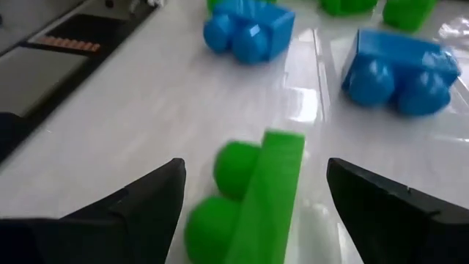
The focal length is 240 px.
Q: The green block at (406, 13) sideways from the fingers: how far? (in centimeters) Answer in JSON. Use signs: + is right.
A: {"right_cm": 16.7}
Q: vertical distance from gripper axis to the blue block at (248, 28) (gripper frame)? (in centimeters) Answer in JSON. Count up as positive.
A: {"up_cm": 6.6}
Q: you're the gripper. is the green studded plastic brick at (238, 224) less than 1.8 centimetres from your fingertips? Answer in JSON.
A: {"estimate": false}
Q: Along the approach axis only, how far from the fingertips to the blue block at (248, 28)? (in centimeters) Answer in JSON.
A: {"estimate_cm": 11.0}
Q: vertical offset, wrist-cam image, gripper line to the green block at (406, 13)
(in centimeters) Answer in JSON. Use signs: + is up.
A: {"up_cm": 8.5}
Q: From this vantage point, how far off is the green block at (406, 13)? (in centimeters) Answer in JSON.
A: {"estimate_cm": 24.2}
